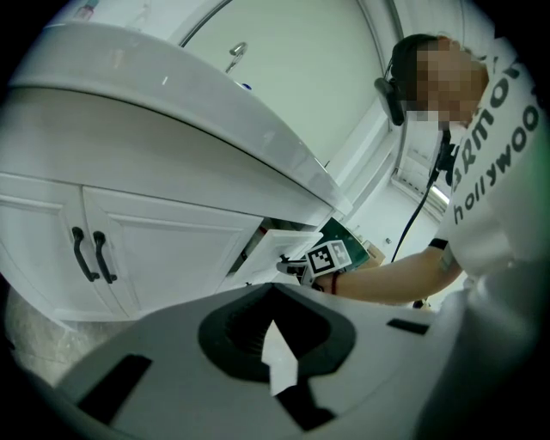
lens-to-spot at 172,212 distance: 146 millimeters
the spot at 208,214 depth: 182 millimeters
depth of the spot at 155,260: 168 millimeters
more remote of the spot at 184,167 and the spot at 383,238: the spot at 383,238
